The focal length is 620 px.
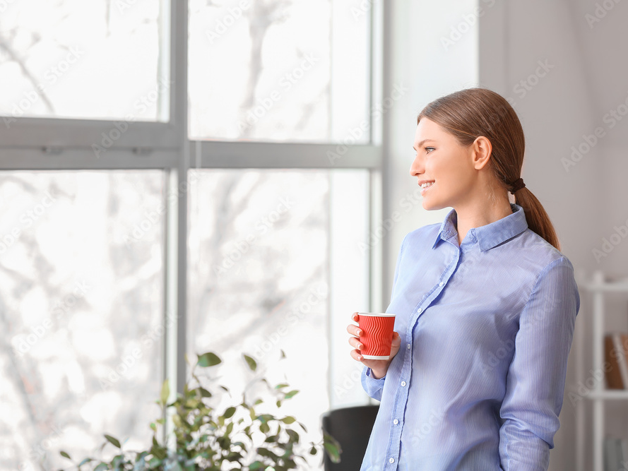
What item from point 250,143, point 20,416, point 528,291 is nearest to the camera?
point 528,291

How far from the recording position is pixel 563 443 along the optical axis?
266 centimetres

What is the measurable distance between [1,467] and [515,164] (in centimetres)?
184

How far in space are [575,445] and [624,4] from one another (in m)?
2.01

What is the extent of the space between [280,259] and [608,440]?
5.42ft

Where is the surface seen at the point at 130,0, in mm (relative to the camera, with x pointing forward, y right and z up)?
(2230, -659, 844)

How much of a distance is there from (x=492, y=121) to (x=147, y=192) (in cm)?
139

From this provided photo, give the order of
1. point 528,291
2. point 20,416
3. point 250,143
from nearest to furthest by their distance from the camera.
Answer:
point 528,291
point 20,416
point 250,143

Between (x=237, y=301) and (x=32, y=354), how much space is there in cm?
79

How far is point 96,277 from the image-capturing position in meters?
2.21

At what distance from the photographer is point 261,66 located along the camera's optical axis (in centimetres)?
257

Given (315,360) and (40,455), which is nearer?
(40,455)

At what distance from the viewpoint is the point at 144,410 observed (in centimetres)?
232

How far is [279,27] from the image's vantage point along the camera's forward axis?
2.61m

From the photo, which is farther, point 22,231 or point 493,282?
point 22,231

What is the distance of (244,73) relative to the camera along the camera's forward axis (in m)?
2.52

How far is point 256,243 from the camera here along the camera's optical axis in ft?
8.48

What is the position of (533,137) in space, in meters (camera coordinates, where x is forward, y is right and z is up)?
(2.48, 0.88, 0.39)

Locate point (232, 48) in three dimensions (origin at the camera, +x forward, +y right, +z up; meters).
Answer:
(2.47, -0.33, 0.75)

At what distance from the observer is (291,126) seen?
267cm

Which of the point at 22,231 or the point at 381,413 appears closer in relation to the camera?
the point at 381,413

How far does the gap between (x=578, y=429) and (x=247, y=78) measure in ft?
6.78

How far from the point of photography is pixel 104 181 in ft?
7.25
